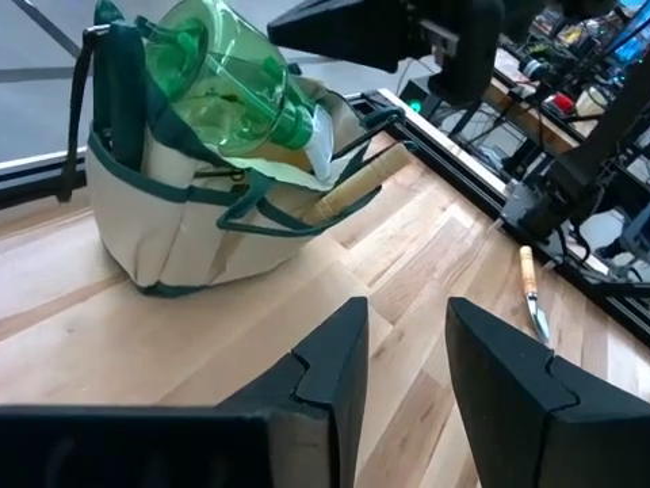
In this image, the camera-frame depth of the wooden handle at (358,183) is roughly 0.304m.
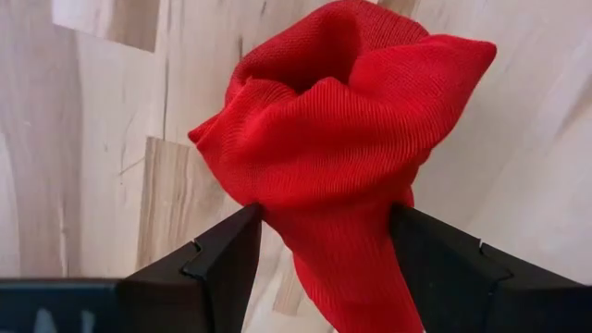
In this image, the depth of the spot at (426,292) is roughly 0.080m.
